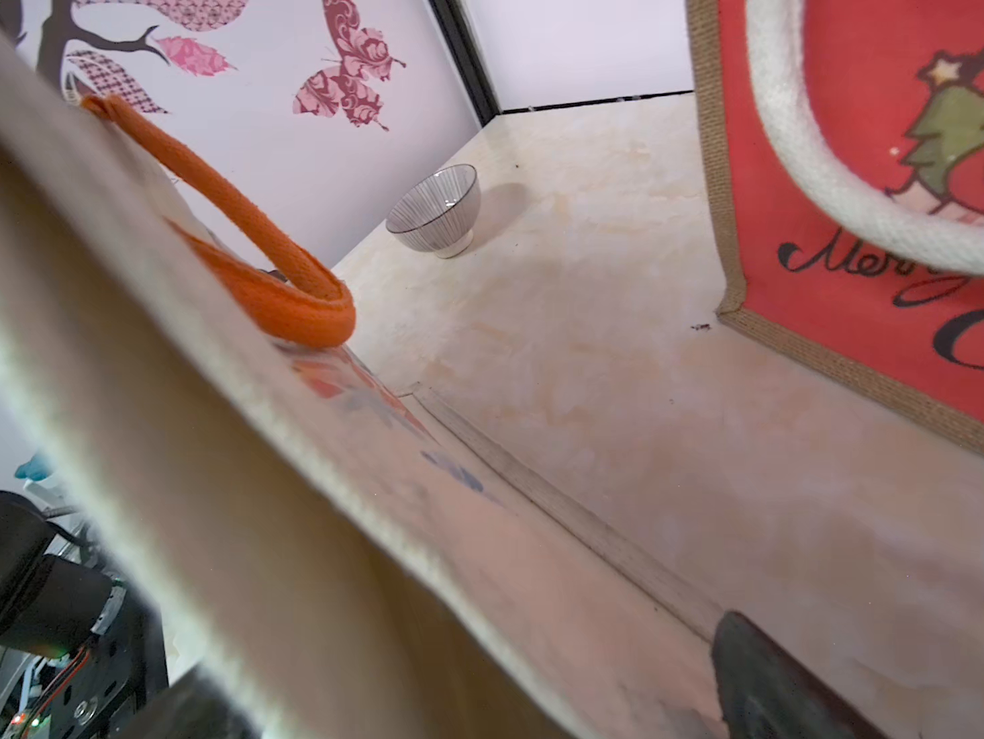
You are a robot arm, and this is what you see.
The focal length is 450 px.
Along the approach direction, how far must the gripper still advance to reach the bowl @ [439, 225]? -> 420 mm
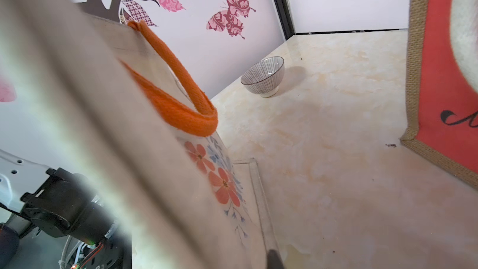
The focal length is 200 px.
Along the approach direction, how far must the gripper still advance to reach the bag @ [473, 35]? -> 86 mm
